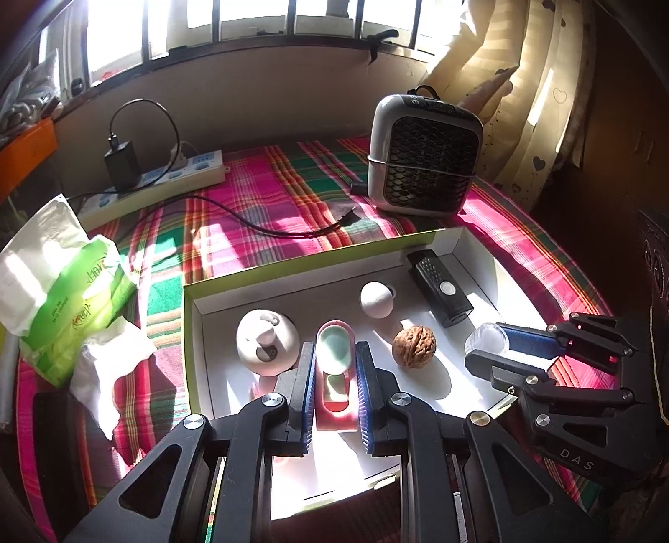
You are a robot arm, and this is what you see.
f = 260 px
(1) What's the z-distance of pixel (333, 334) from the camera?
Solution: 112 millimetres
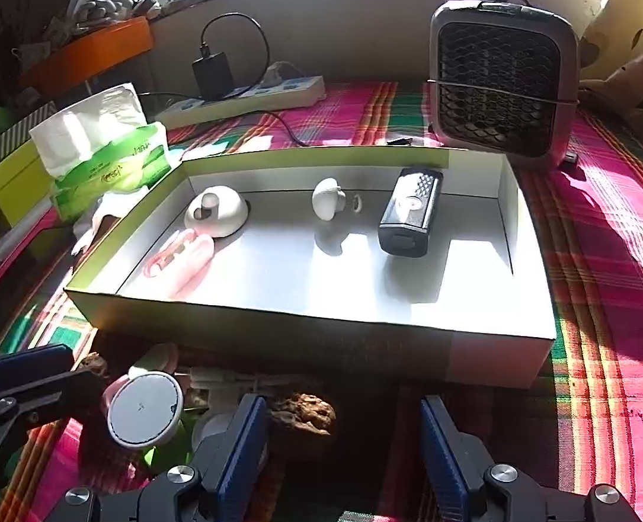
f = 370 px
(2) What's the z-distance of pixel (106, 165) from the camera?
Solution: 334 millimetres
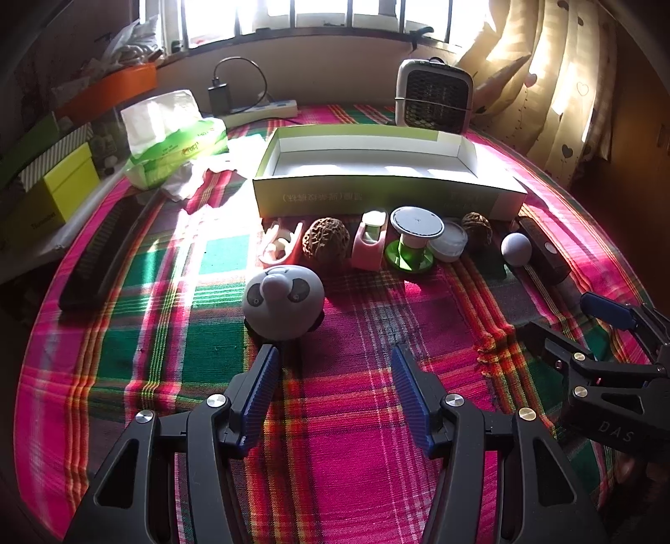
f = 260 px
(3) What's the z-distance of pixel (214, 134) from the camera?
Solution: 270 millimetres
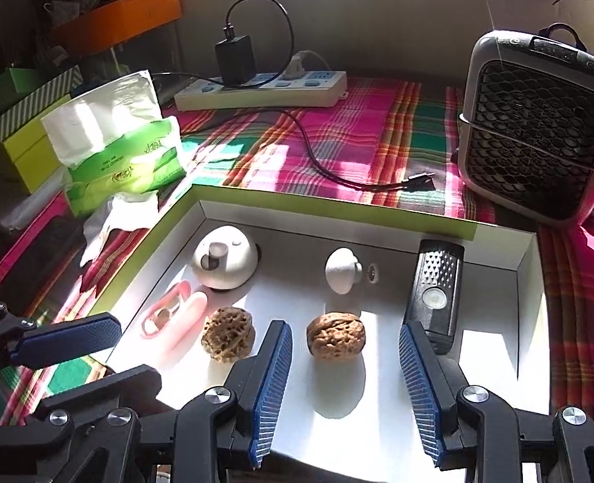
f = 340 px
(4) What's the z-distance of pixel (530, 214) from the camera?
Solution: 205 millimetres
